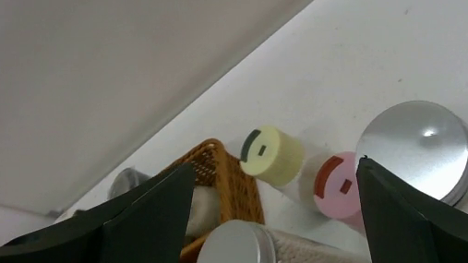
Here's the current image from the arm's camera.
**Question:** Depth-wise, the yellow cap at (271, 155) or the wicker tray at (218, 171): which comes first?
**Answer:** The yellow cap is in front.

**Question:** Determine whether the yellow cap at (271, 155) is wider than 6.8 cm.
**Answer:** No.

